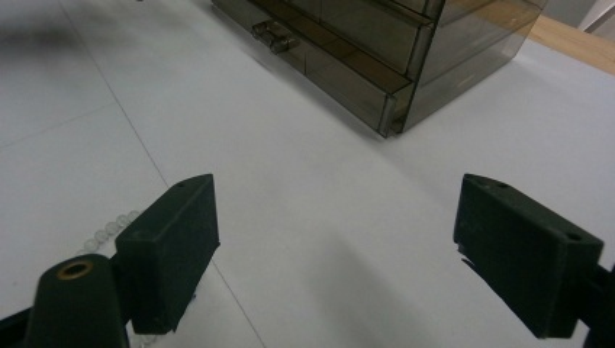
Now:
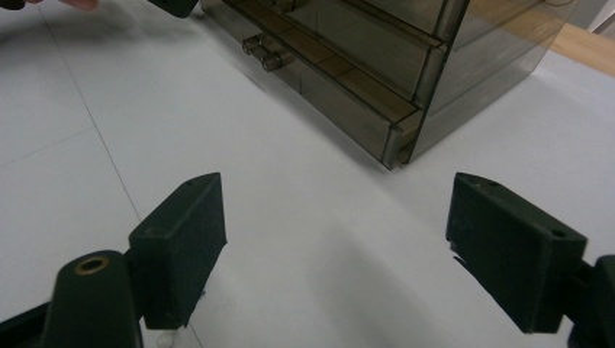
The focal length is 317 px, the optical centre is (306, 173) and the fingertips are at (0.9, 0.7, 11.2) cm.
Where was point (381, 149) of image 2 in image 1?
[378, 119]
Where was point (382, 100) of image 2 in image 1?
[379, 76]
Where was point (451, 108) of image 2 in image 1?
[439, 82]
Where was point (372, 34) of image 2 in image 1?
[370, 16]
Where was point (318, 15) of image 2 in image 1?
[322, 3]
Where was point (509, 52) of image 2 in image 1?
[489, 37]
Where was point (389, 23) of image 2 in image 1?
[385, 6]
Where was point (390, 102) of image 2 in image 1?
[386, 77]
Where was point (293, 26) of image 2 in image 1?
[301, 14]
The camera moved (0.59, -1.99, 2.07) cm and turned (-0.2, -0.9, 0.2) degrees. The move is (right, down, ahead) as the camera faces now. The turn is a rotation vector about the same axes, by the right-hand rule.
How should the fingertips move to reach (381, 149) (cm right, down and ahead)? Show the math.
Match in image 1: (378, 119)
Lens distortion: small
Without the rotation = (378, 119) rotated by (0.2, 0.9, -0.2) degrees = (383, 117)
Disparity in y = 117 − 149 = -32 px
Pixels from centre = 117 − 173 = -56 px
Depth = (focal length × move down − pixels from centre × move ahead) / disparity = (317 × (-1.99) − (-56) × 2.07) / (-32) = (-630.83 − (-115.92)) / (-32) = -514.91 / (-32) = 16.1 cm
Right of the camera = (x − centre x) × depth / focal length = (381 − 306) × 16.1 / 317 = 3.8 cm
Down from the camera = (y − centre y) × depth / focal length = (149 − 173) × 16.1 / 317 = -1.2 cm
From the fingertips = (right, down, depth) − fingertips = (3.8, -1.2, 16.1) − (0.9, 0.7, 11.2) = (2.9, -1.9, 4.9) cm
Between the fingers? no
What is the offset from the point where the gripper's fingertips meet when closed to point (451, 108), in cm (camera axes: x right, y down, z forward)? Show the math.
Match in image 1: (439, 82)
Lens distortion: small
Without the rotation = (439, 82) rotated by (0.2, 0.9, -0.2) degrees = (445, 80)
Disparity in y = 80 − 108 = -28 px
Pixels from centre = 80 − 173 = -93 px
Depth = (focal length × move down − pixels from centre × move ahead) / disparity = (317 × (-1.99) − (-93) × 2.07) / (-28) = (-630.83 − (-192.51)) / (-28) = -438.32 / (-28) = 15.7 cm
Right of the camera = (x − centre x) × depth / focal length = (451 − 306) × 15.7 / 317 = 7.2 cm
Down from the camera = (y − centre y) × depth / focal length = (108 − 173) × 15.7 / 317 = -3.2 cm
From the fingertips = (right, down, depth) − fingertips = (7.2, -3.2, 15.7) − (0.9, 0.7, 11.2) = (6.3, -3.9, 4.5) cm
Between the fingers? no
